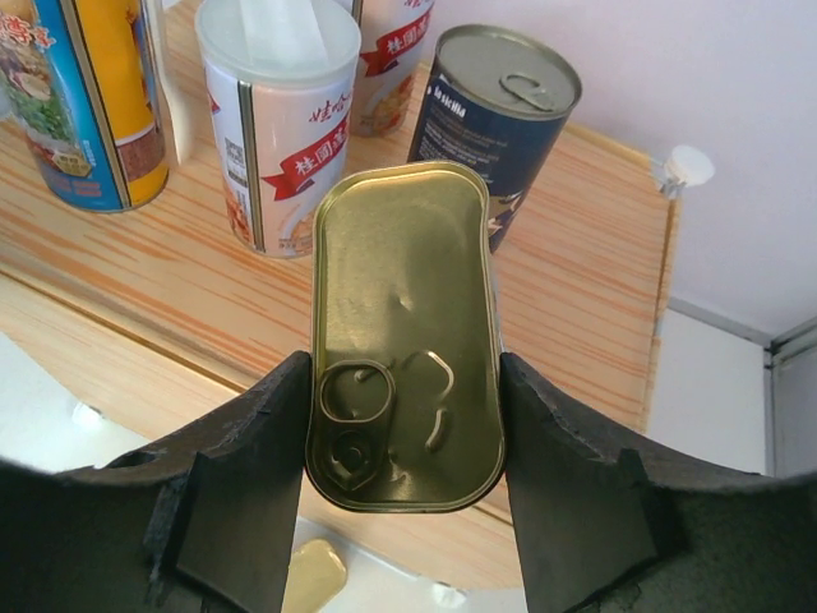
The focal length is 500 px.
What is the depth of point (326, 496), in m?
0.125
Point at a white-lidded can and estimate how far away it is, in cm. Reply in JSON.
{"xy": [278, 118], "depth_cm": 20.4}
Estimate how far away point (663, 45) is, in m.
0.473
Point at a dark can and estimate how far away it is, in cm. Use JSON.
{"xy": [503, 95], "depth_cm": 22.8}
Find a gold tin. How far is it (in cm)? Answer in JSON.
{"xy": [406, 437], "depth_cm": 12.5}
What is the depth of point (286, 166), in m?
0.228
